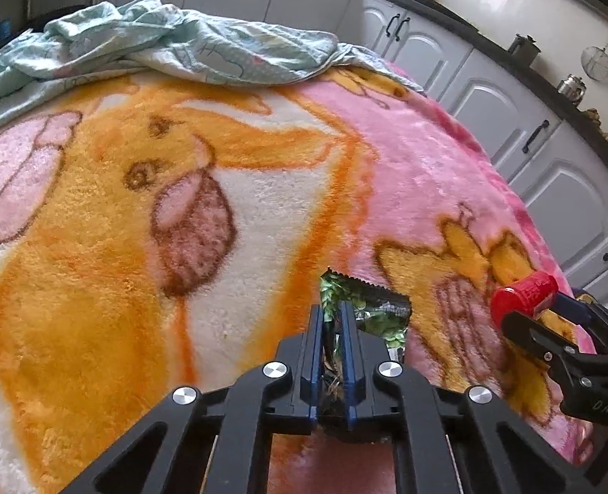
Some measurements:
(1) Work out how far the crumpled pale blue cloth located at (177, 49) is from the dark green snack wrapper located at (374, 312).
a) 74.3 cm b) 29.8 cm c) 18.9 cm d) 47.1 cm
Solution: b)
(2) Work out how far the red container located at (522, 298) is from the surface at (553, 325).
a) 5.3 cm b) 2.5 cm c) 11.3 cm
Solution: c)
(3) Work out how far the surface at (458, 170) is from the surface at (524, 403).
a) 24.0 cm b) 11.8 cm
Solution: a)
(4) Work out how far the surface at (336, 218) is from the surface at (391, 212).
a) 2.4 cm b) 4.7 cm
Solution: b)
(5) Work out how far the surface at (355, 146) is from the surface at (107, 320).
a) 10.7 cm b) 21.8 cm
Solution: b)
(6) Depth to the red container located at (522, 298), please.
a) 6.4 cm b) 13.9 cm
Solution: b)
